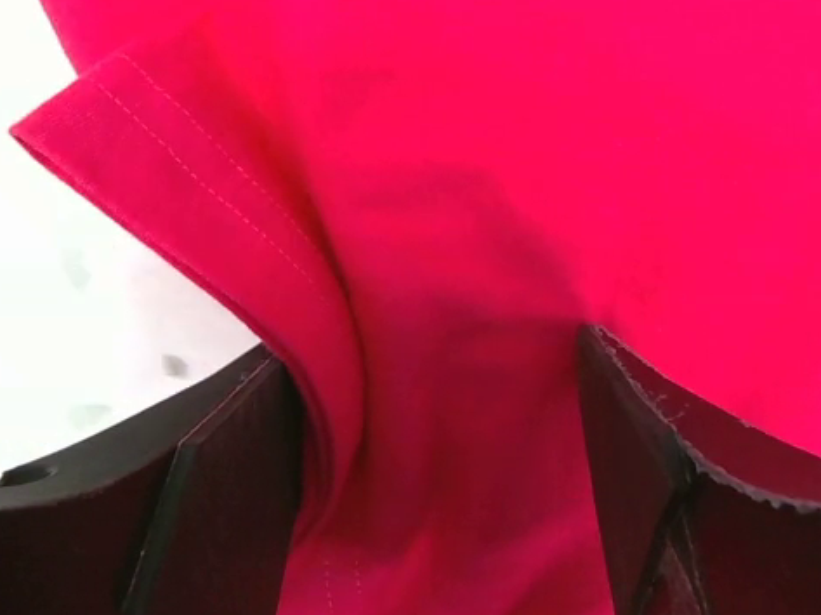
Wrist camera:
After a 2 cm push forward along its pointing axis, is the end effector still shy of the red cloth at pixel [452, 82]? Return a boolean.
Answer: true
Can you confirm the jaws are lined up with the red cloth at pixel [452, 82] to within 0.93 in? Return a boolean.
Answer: false
